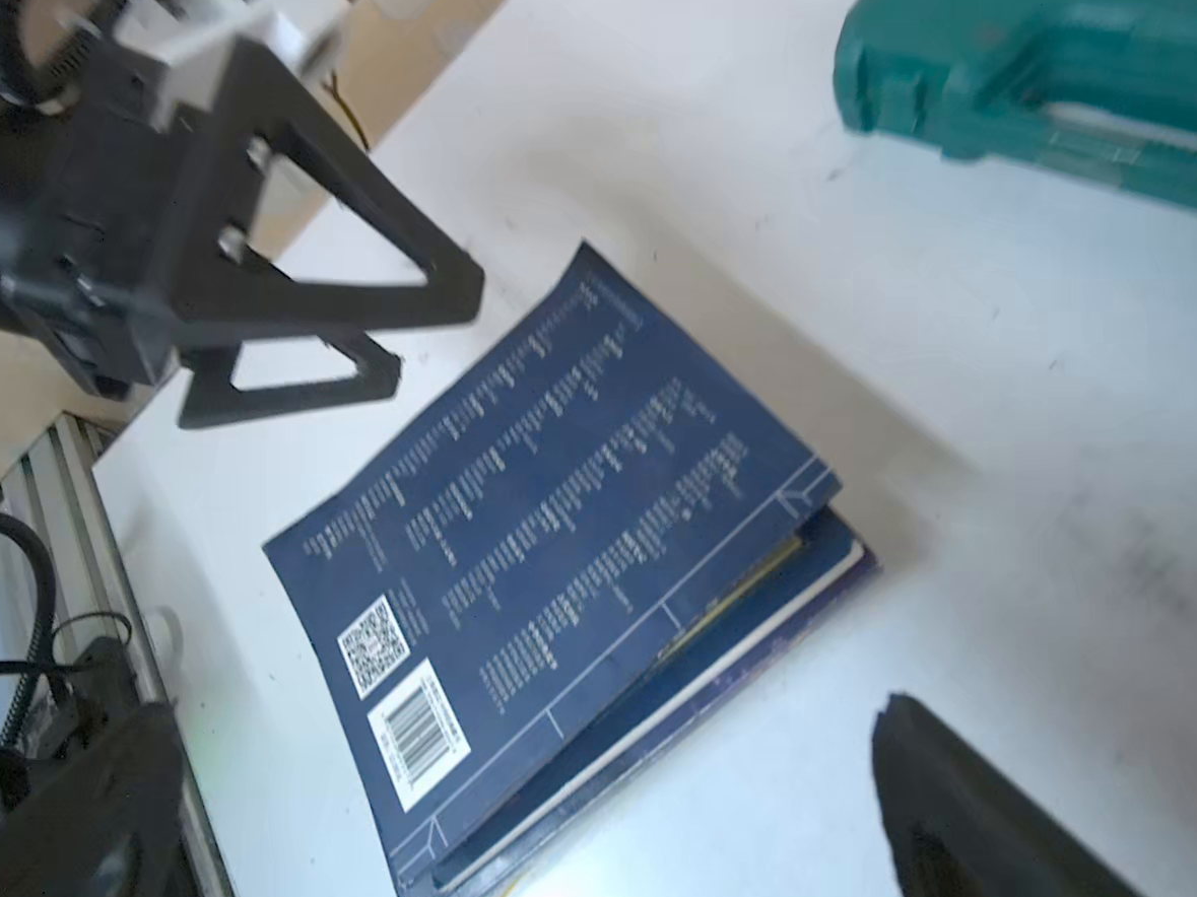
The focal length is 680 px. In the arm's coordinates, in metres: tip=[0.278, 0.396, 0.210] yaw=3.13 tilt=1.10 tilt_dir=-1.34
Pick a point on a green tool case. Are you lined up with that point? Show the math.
Green tool case: at (1169, 6)
Spot straight below the gripper: (752, 805)
Gap right in the picture ≈ 0.194 m
Gap up in the picture ≈ 0.222 m
Picture right, in the arm's axes = (cos(yaw), sin(yaw)) = (cos(3.13), sin(3.13)) = (-1.000, 0.012)
Picture up, in the arm's axes = (-sin(yaw), cos(yaw)) = (-0.012, -1.000)
Move = gap right · picture right + gap up · picture up = 0.194 · (-1.000, 0.012) + 0.222 · (-0.012, -1.000) = (-0.197, -0.220) m
Target = tip + move = (0.278, 0.396) + (-0.197, -0.220) = (0.081, 0.176) m
Length of the move = √((-0.197)² + (-0.220)²) = 0.295 m
Lined up (within 0.02 m)? 0.295 ≥ 0.02, so no
